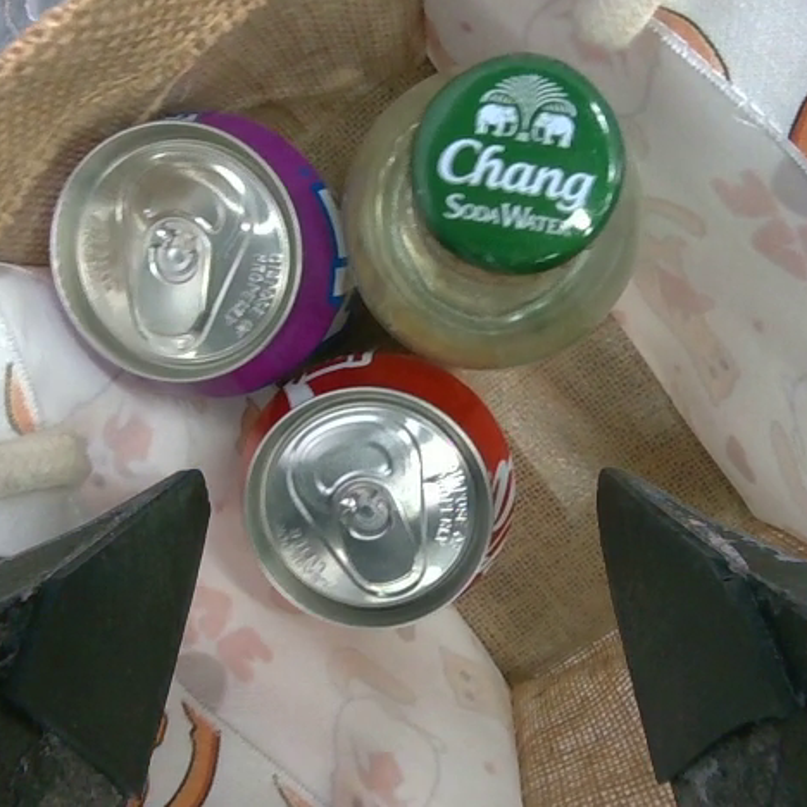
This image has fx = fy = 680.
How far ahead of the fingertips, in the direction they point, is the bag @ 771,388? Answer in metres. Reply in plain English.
The bag @ 771,388 lies ahead of the gripper tips, along the gripper axis, by 0.030 m.
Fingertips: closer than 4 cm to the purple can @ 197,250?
Nope.
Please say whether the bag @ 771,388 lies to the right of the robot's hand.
Yep.
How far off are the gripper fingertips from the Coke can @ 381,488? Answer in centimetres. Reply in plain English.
The distance separating the Coke can @ 381,488 from the fingertips is 0.6 cm.
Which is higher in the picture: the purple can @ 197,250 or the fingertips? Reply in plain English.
The purple can @ 197,250 is higher in the picture.
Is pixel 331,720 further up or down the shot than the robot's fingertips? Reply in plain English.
In the shot, pixel 331,720 appears further down.
